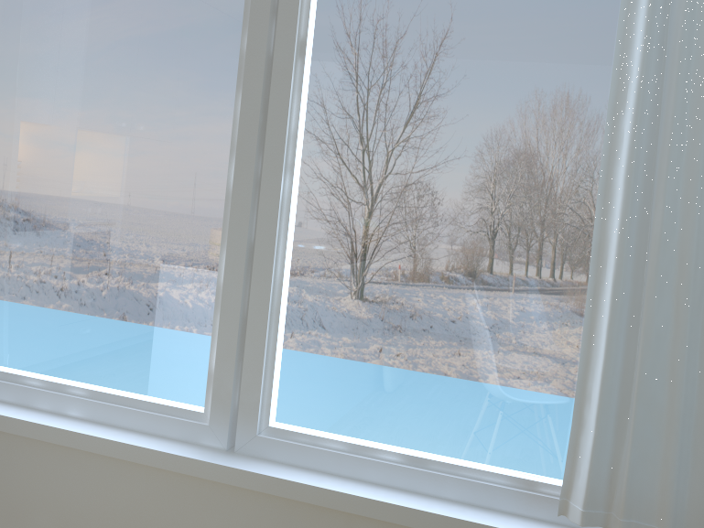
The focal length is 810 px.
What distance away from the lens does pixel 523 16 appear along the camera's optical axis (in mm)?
2142

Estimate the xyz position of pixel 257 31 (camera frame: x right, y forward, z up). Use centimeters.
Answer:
(-28, 232, 68)

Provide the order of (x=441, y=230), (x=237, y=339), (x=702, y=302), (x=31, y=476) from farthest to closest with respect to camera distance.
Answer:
(x=31, y=476) > (x=237, y=339) > (x=441, y=230) > (x=702, y=302)

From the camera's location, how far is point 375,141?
89.6 inches

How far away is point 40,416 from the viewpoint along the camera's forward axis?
254cm

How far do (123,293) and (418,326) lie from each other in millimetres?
938

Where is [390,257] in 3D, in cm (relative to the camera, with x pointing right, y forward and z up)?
(11, 229, 2)

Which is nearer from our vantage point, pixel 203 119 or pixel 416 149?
pixel 416 149

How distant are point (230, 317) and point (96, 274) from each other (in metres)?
0.49

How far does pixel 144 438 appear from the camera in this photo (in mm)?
2450

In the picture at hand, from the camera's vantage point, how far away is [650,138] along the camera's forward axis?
196 cm

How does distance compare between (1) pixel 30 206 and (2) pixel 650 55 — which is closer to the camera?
(2) pixel 650 55

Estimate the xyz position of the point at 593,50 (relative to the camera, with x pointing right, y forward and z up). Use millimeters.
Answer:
(631, 2102, 556)

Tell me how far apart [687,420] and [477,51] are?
1049 millimetres

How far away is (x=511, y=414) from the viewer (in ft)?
7.30

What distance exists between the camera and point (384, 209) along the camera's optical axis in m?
2.28

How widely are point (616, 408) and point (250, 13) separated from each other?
1453 millimetres

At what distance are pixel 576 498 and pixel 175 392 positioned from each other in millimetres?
1184

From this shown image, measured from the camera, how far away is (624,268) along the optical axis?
1.95 metres

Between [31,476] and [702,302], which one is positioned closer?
[702,302]

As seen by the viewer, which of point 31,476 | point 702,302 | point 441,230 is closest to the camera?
point 702,302

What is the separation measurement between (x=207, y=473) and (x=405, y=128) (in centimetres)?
111

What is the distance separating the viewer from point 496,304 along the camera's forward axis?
87.2 inches
